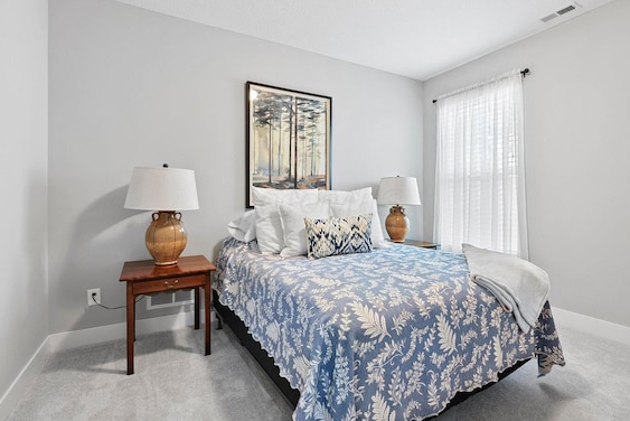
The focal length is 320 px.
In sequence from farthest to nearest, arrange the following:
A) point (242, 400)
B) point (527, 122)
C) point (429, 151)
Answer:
point (429, 151), point (527, 122), point (242, 400)

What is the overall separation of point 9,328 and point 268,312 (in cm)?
133

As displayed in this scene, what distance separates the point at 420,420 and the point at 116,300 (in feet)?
7.70

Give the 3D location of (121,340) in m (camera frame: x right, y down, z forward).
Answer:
(-1.47, 0.99, 2.57)

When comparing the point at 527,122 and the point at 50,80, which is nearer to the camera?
the point at 50,80

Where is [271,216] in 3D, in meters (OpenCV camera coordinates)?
(-0.34, 0.05, 2.58)

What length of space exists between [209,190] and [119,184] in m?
0.67

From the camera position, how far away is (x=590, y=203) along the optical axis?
256 cm

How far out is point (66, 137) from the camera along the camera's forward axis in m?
2.42

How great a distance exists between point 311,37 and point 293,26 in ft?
0.81

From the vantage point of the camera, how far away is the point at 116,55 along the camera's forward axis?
100 inches

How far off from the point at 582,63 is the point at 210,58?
3.18m

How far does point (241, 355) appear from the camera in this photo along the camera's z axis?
2282 mm

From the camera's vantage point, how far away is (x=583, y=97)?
2575mm

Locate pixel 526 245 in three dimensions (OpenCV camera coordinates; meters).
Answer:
(2.00, 0.33, 2.95)

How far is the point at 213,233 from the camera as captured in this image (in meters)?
2.91

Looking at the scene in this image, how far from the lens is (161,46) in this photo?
8.82ft

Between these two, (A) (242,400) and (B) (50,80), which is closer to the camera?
(A) (242,400)

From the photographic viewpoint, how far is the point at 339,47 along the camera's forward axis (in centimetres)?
319

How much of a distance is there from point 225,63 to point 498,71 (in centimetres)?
272

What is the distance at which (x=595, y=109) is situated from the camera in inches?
98.5

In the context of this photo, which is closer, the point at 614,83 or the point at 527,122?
the point at 614,83

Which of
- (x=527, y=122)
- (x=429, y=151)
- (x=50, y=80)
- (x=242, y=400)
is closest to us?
(x=242, y=400)
